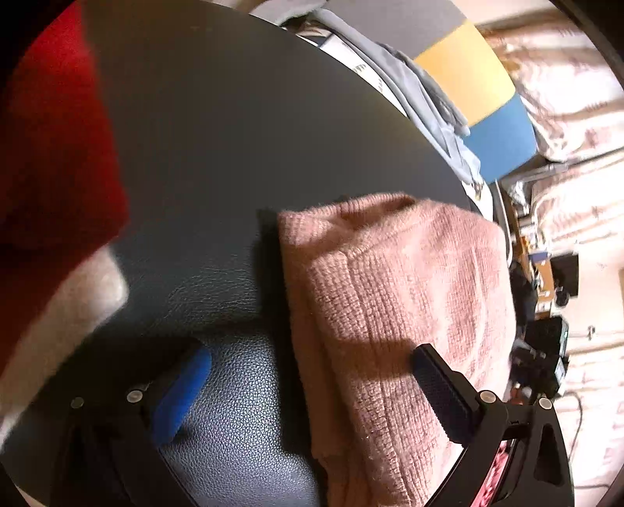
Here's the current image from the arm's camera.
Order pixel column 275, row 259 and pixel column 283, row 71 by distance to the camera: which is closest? pixel column 275, row 259
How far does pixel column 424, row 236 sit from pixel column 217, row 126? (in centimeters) approx. 16.8 centimetres
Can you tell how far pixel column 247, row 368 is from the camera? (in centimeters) approx. 12.4 centimetres
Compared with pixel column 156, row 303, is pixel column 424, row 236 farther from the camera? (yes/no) yes
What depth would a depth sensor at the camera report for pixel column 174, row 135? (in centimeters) approx. 12.2 centimetres
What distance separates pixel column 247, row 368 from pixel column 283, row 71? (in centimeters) approx. 27.8 centimetres
